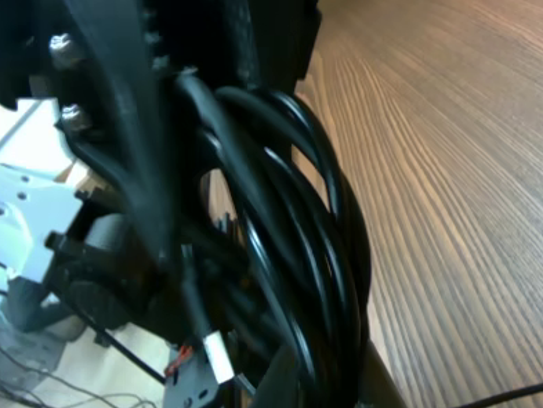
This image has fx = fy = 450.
What depth does the camera see the spot at [181, 385] at? [inches] Format: JSON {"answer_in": 14}
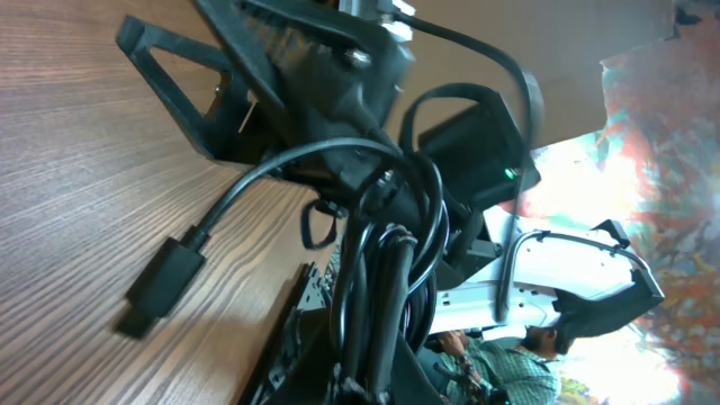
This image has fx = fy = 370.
What depth does the camera see the spot at [352, 187] at? [inches] Format: JSON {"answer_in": 6}
